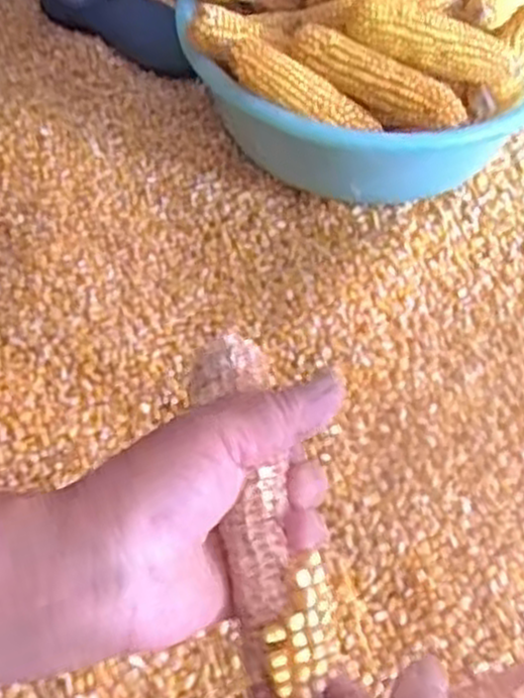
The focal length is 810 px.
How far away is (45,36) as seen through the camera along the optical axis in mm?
1169

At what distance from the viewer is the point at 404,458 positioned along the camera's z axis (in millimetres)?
708

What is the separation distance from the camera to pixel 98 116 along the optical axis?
3.319 ft

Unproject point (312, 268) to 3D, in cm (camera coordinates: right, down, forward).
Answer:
(5.4, -8.5, 84.9)

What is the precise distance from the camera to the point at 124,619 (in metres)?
0.274

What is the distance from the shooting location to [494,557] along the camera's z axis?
0.663m

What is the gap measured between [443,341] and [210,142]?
0.400 m

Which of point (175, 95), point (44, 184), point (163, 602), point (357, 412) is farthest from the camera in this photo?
point (175, 95)

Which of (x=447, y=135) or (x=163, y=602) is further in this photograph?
(x=447, y=135)

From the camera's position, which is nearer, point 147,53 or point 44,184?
point 44,184

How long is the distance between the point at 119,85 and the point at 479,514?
70.8 centimetres

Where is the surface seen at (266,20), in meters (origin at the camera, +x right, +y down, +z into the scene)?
(0.005, -0.359, 0.873)

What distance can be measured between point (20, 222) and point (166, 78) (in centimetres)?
32.7

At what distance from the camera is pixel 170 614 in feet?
0.929

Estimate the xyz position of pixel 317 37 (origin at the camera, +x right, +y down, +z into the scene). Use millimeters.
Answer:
(57, -317, 810)

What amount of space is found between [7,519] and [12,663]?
0.048 metres

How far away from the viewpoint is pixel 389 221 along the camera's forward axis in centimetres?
87.1

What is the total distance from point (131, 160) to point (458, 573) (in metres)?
0.607

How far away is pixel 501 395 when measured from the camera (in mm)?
751

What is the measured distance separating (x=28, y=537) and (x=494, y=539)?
49.1 cm

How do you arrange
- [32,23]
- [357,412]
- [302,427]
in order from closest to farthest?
[302,427] → [357,412] → [32,23]

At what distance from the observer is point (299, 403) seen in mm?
311

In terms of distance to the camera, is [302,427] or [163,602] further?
[302,427]
